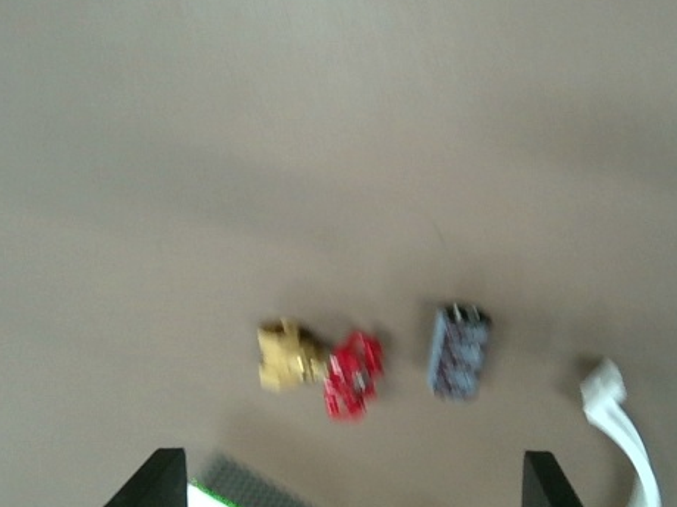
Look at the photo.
Give me a length estimate for the capacitor seen at (462, 325). Tell me briefly.
=> 2.1 inches or so.
